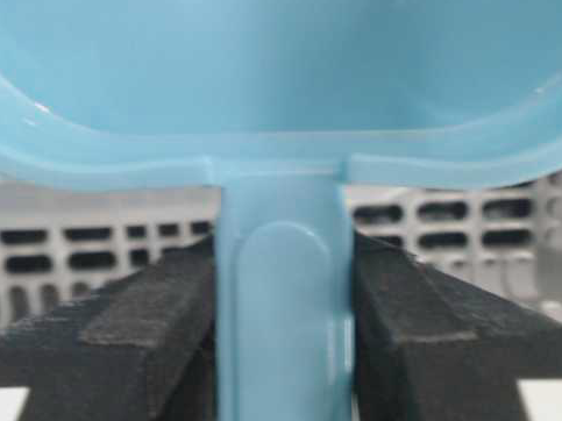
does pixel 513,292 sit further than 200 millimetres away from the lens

Yes.

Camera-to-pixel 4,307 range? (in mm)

305

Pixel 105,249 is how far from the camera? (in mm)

304

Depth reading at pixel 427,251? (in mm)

318

